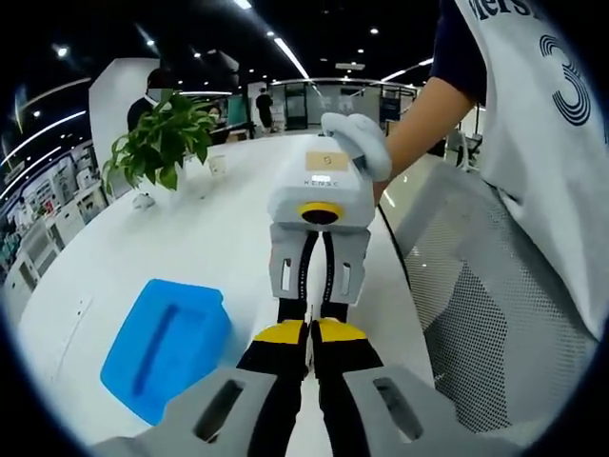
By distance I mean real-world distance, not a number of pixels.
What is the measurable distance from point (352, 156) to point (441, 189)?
0.748ft

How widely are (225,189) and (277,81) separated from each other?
6312 mm

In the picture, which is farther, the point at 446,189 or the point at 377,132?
the point at 446,189

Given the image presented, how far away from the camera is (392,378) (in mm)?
48

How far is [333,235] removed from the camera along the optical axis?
0.539 feet

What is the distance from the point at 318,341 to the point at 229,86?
6.870 ft

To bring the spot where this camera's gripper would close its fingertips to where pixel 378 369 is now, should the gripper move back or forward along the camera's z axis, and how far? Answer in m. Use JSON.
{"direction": "back", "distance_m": 0.060}

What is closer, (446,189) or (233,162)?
(446,189)

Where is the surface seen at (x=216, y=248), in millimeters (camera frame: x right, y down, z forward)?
(-168, 34, 343)

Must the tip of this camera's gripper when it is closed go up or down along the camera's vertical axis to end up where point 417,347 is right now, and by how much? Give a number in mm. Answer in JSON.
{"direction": "down", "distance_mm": 73}

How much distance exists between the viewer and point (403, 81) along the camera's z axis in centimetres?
454.6

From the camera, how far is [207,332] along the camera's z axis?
158mm

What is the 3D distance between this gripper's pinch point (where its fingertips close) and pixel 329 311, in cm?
3.8

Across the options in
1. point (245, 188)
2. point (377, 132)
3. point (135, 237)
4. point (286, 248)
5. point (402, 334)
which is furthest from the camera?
point (245, 188)

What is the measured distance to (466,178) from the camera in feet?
0.69

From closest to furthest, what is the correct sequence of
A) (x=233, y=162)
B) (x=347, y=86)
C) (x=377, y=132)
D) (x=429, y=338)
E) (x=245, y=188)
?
(x=377, y=132)
(x=429, y=338)
(x=245, y=188)
(x=233, y=162)
(x=347, y=86)

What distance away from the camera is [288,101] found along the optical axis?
5.29m

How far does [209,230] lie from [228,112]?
1505 mm

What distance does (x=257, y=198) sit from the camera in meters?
0.51

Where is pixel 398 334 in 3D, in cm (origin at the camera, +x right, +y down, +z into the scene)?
(10.4, 12.0, 19.0)

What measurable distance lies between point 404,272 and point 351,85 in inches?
255.83

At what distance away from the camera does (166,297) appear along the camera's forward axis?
0.21 m

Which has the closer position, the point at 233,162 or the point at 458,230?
the point at 458,230

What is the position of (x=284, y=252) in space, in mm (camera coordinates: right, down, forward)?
(-19, 19, 167)

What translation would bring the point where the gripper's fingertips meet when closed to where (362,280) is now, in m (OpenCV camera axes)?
(0.040, -0.018, 0.039)

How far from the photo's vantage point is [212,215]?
449 millimetres

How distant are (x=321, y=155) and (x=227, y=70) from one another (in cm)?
190.0
